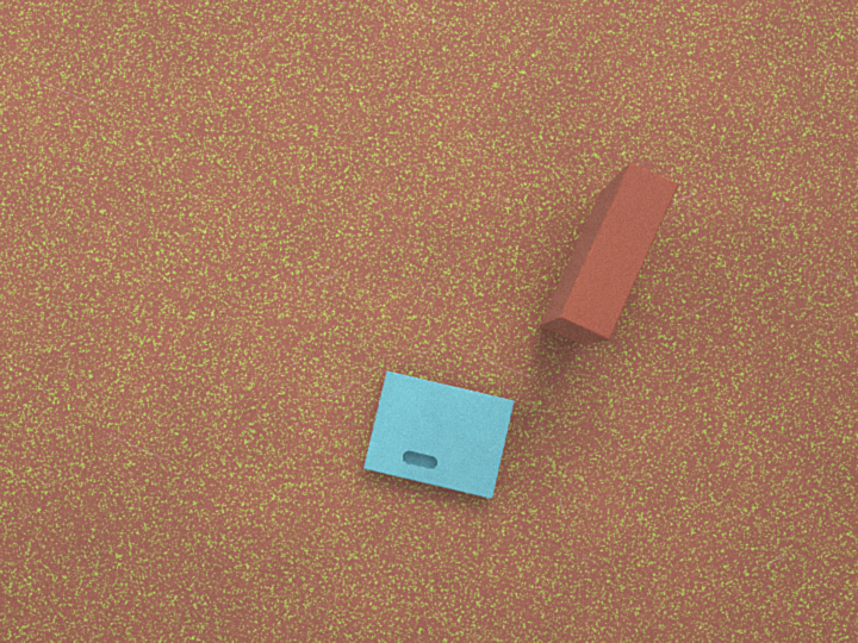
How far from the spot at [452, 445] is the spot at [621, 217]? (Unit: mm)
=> 170
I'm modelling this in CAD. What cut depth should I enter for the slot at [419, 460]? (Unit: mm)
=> 5
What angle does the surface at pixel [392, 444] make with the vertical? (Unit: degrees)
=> 90
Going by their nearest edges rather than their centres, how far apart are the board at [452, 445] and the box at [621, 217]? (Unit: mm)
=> 50
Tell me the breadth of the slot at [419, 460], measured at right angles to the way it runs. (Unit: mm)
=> 8
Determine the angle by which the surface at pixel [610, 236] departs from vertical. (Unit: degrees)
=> 90
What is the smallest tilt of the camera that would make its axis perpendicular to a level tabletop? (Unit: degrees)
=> 4
